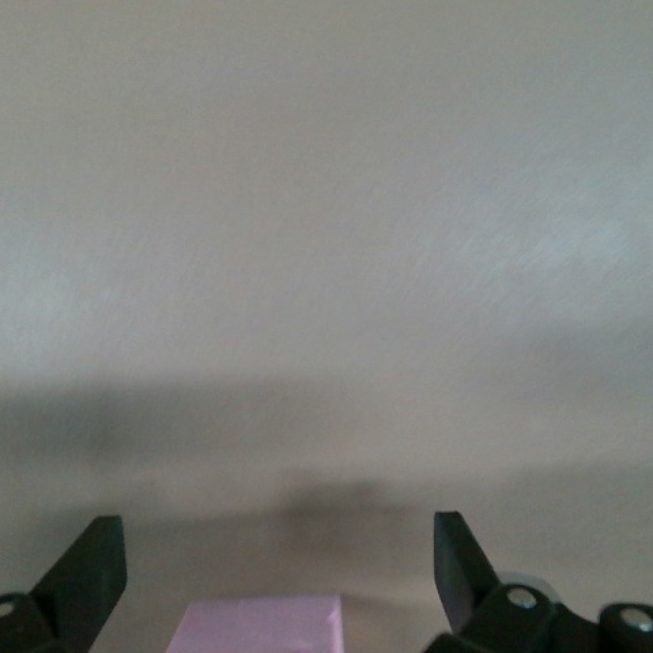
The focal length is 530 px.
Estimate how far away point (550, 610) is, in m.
0.101
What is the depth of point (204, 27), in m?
0.217
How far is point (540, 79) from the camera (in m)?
0.209
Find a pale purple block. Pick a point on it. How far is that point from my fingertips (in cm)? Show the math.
Where the fingertips would meet: pixel (281, 520), depth ≈ 16.4 cm
Pale purple block: pixel (275, 625), depth ≈ 19.8 cm
Ahead = object depth - fingertip depth = 19.8 - 16.4 = 3.4 cm
Right of the fingertips ≈ -0.5 cm
Down from the fingertips ≈ 5.2 cm
Straight-line distance = √(ahead² + right² + down²) = √(3.4² + (-0.5)² + 5.2²) = 6.2 cm
